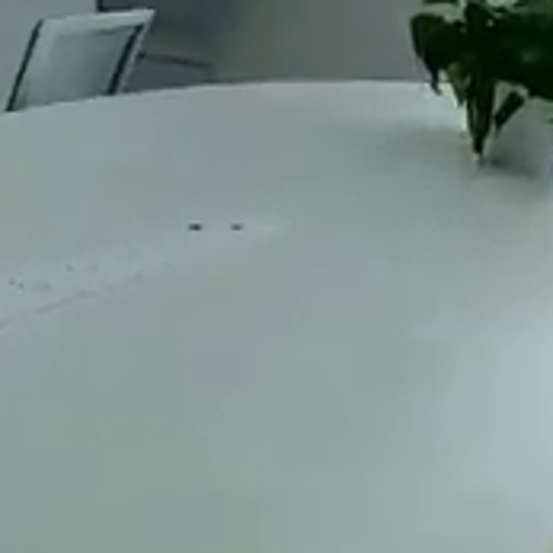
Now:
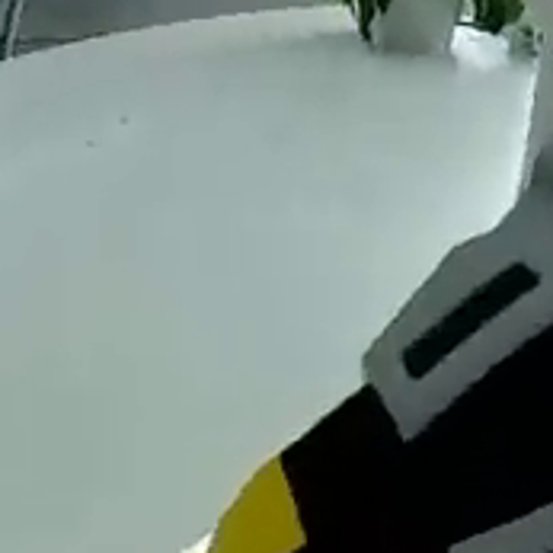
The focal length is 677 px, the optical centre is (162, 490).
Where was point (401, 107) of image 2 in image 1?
[500, 257]
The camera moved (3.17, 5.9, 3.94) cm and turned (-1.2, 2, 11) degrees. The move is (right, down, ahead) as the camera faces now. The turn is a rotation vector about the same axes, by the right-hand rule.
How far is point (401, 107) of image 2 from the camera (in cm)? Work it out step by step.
Same point in image 1: (500, 257)
Lens distortion: too large to triangulate
Estimated depth ~ 49.1 cm
